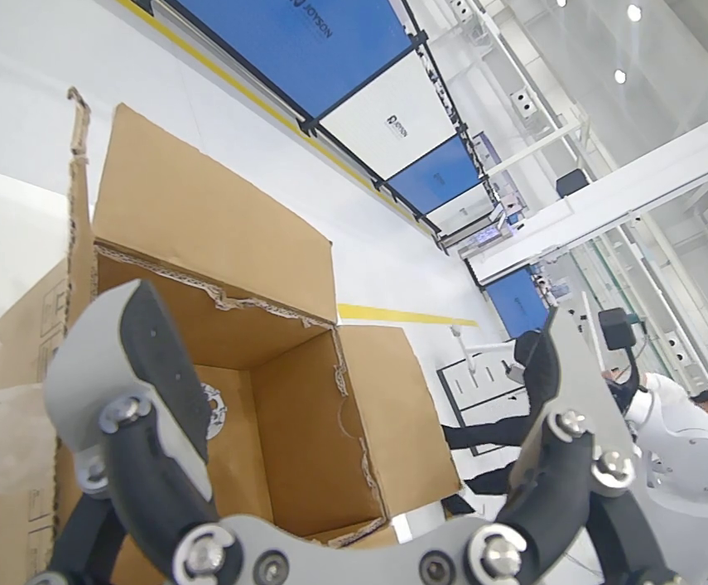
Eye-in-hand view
Question: How far is the spot at (524,184) from me, looking through this camera?
Answer: 21 ft

Question: How far is the spot at (454,137) from me, looking through this camera?
Answer: 13 ft

Question: How far is the spot at (18,120) from me, looking through this camera?
Answer: 4 ft

Question: How far is the spot at (272,13) from me, looking through this camera?
Answer: 7 ft

